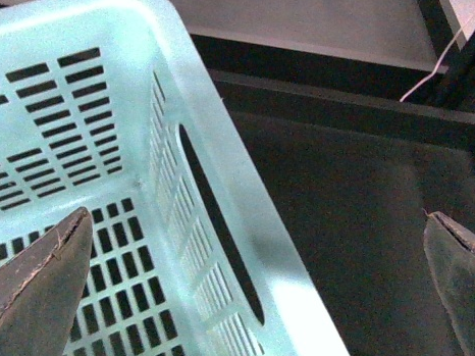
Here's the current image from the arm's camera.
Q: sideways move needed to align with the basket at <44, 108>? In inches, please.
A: left by 4.9 in
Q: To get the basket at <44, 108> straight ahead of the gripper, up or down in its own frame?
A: down
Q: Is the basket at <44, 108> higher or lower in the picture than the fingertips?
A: higher
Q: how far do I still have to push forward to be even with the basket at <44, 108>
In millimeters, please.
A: approximately 156 mm
